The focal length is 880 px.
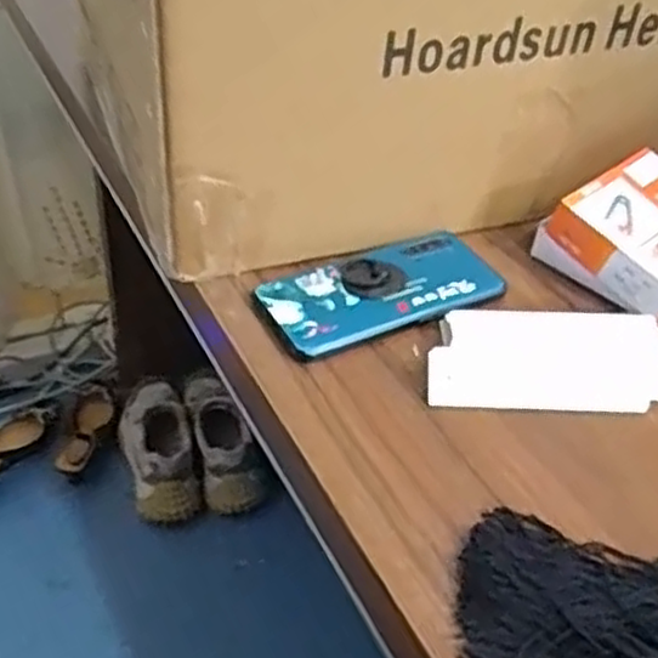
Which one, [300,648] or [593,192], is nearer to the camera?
[593,192]

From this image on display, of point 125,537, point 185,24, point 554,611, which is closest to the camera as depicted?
point 554,611

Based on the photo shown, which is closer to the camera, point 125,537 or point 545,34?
point 545,34

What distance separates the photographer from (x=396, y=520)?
1.506ft

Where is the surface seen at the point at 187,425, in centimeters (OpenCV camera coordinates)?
(-21.9, 15.0, 134.7)

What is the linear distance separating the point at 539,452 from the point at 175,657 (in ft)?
2.813

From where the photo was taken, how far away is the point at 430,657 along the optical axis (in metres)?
0.401

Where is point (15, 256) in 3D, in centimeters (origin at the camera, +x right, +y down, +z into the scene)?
(-52.8, -12.2, 144.2)

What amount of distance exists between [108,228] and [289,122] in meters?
0.957

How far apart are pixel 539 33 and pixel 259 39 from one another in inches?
7.10

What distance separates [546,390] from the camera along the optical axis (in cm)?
52.3

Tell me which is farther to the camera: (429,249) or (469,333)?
(429,249)

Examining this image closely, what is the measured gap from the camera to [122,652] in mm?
1184

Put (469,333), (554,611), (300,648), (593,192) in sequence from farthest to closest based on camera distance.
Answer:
1. (300,648)
2. (593,192)
3. (469,333)
4. (554,611)

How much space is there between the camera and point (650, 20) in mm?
574

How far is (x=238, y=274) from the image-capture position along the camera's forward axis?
59.6cm

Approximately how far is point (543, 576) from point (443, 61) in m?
0.306

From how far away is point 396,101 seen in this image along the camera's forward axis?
21.48 inches

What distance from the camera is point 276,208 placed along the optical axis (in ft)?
1.883

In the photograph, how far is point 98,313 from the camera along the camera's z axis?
153.9cm

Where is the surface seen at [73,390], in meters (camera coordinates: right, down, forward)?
(-0.442, 0.106, 1.490)

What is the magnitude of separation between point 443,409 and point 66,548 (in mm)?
935

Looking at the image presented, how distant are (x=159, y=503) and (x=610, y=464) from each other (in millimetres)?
930
